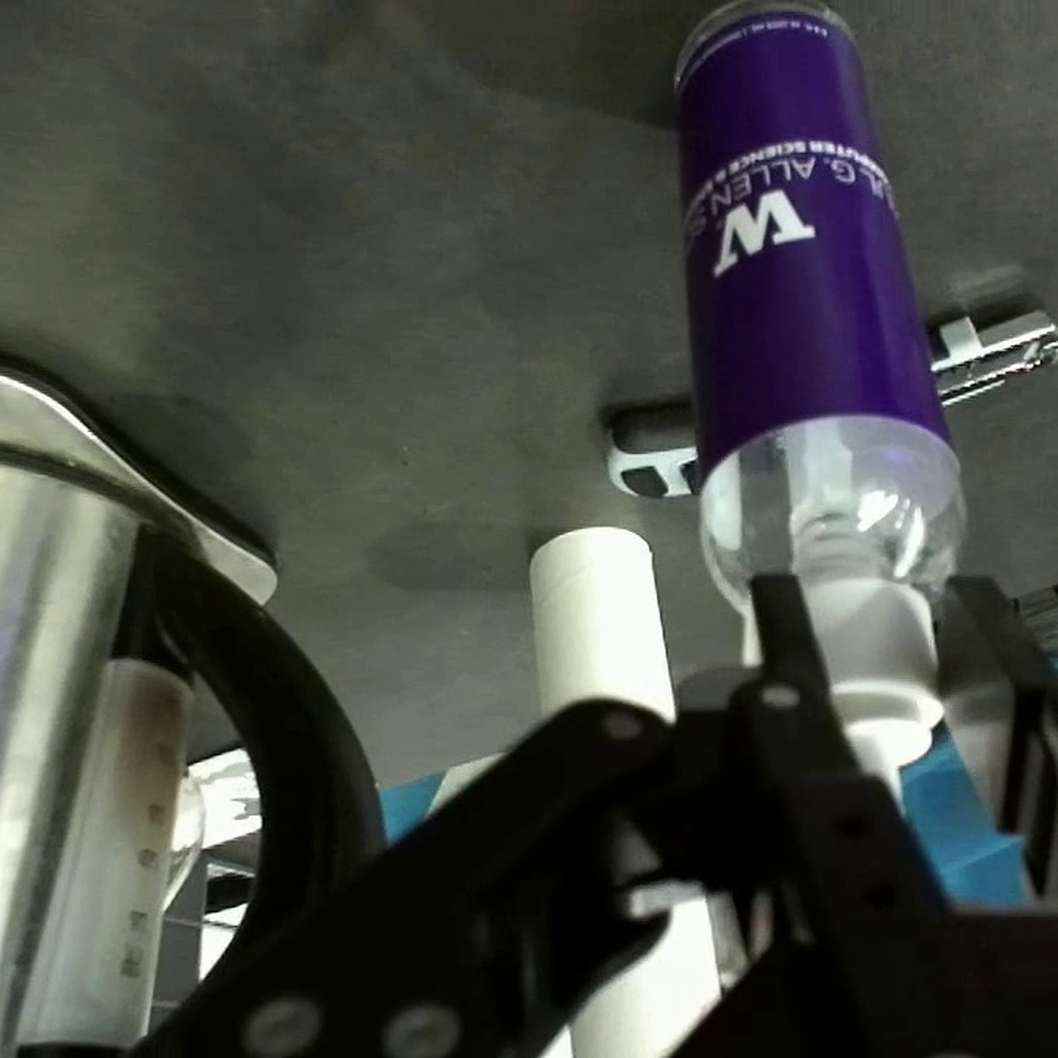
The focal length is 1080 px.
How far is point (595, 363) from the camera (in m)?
0.358
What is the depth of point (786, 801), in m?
0.098
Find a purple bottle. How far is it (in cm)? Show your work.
Pixel: (822, 438)
Opposite edges: (696, 392), (932, 378)
Span in the image = √((932 − 696)² + (392 − 378)²) = 236 px
Physical span ≈ 4.3 cm
Distance from the camera = focal length × physical span ÷ span in the image = 1080 × 4.3 ÷ 236 = 19.7 cm
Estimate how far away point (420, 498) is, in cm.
40.8
